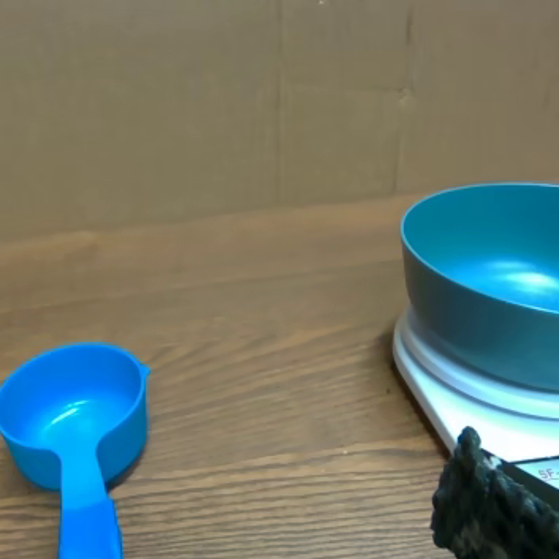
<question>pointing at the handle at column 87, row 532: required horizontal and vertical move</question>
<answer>Left by 1.9 inches, down by 4.5 inches.</answer>
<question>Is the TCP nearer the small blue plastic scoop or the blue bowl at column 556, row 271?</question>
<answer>The small blue plastic scoop.</answer>
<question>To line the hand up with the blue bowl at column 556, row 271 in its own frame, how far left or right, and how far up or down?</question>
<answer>Right by 9.6 inches, down by 2.9 inches.</answer>
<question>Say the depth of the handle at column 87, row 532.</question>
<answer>Roughly 8.4 inches.</answer>
